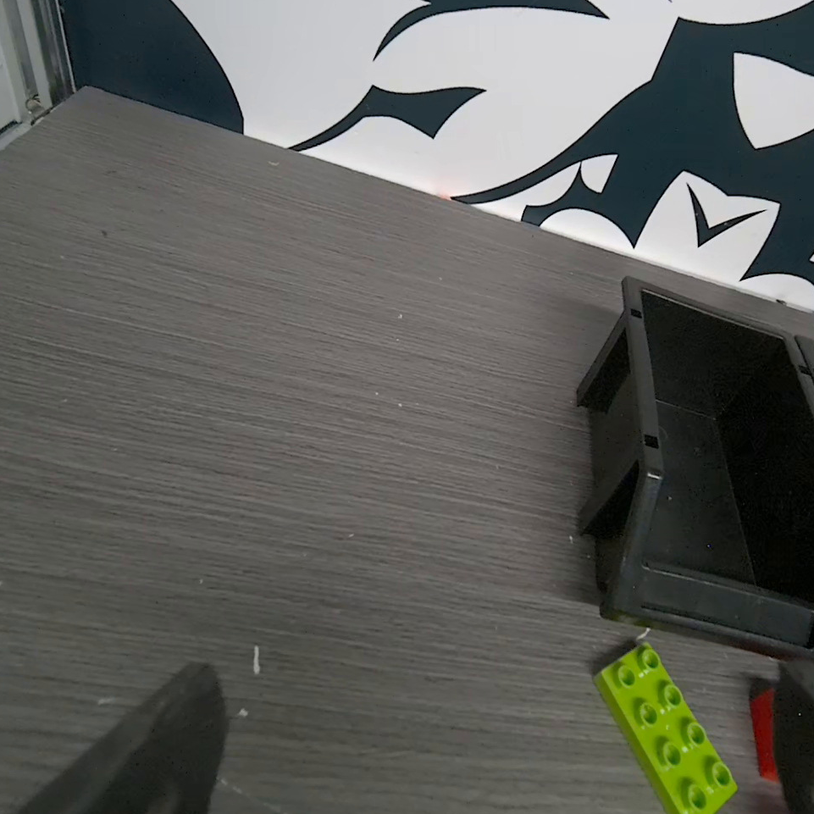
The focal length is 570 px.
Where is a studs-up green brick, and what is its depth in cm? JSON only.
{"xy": [693, 783], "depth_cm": 23.6}
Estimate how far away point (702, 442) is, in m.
0.39
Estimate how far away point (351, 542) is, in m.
0.27
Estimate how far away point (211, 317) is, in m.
0.34
